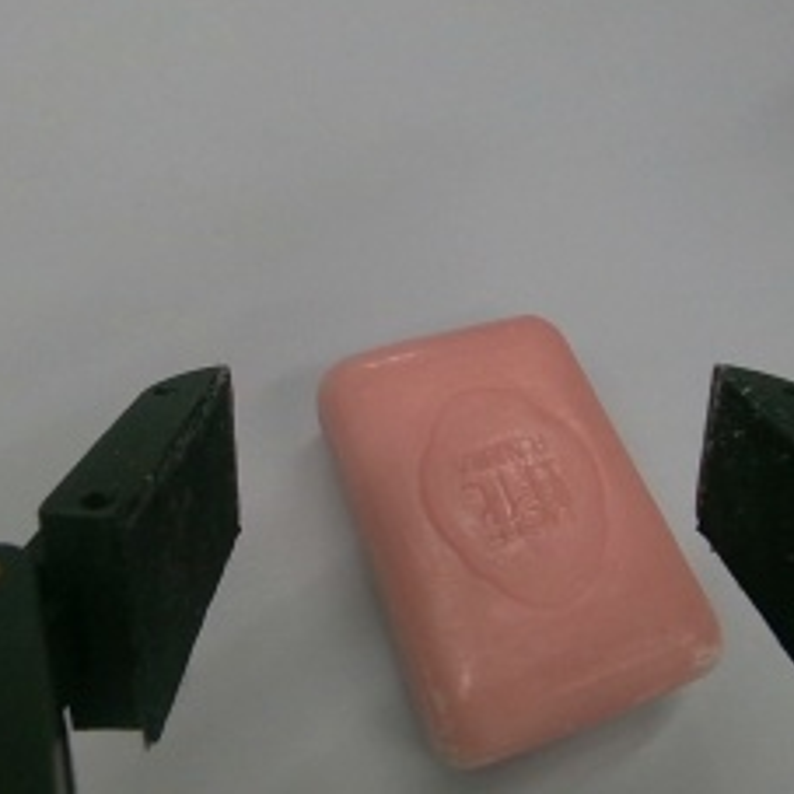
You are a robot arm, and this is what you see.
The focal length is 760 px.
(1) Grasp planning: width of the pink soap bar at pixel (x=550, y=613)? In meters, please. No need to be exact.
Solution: It's about 0.05 meters across.
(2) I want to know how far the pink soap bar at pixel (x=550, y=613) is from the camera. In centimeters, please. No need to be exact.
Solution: Estimated at 12 centimeters.
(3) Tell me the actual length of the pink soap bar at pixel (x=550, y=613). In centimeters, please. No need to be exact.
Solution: Maybe 7 centimeters.
